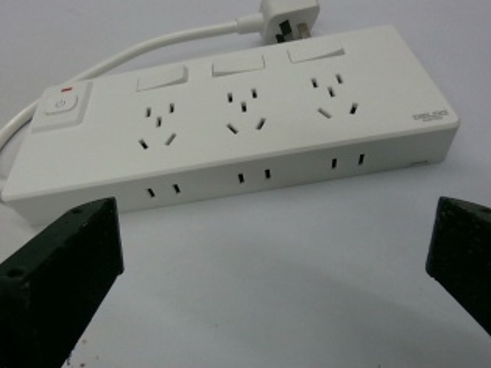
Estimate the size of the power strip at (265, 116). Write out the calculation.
Actual size ≈ 20.9 cm
Edge pixels: (17, 157), (437, 89)
Size in pixels = √((437 − 17)² + (157 − 89)²) = 425 px
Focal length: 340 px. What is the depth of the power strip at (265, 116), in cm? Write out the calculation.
Distance = focal length × actual size / size in pixels = 340 × 20.9 / 425 = 16.7 cm
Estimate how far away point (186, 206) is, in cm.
16.9
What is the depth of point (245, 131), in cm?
16.0
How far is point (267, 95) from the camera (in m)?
0.172
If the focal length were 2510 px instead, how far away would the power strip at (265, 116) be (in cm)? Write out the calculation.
Distance = focal length × actual size / size in pixels = 2510 × 20.9 / 425 = 123.4 cm
